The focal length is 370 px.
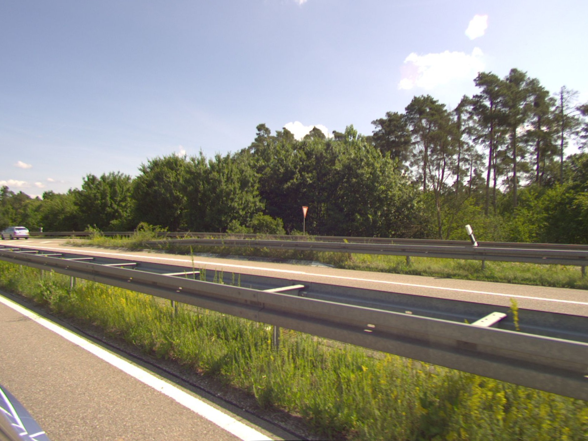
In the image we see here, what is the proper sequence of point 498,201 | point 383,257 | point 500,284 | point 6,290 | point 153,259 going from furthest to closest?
1. point 498,201
2. point 153,259
3. point 383,257
4. point 6,290
5. point 500,284

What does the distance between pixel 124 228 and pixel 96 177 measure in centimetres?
844

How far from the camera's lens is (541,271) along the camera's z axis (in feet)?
28.1

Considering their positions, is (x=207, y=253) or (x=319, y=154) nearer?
(x=207, y=253)

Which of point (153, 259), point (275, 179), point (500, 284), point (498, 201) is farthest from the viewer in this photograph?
point (498, 201)

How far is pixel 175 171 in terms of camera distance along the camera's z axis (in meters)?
38.3

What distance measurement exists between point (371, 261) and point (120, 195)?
42.2m

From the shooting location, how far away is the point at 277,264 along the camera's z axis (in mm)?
12465

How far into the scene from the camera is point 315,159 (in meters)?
38.1

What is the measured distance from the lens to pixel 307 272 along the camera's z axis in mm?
10440

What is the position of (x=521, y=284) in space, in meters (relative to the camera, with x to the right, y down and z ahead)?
(4.80, 1.31, 7.69)

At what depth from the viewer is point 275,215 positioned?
3756 cm

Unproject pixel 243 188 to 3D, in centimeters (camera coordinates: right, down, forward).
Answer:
(-479, -296, 3462)

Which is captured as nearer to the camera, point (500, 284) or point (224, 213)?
point (500, 284)

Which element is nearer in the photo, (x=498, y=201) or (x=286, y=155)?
(x=286, y=155)

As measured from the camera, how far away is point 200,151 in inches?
1370

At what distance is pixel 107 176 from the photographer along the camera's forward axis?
49584 mm

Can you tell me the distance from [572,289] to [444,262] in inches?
126

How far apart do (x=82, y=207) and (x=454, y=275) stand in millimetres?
47540

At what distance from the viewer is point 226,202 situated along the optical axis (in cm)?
3232

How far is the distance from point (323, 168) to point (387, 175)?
7.14 m

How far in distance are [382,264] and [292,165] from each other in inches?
1121

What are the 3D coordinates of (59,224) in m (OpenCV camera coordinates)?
(-31.35, 0.53, 49.39)
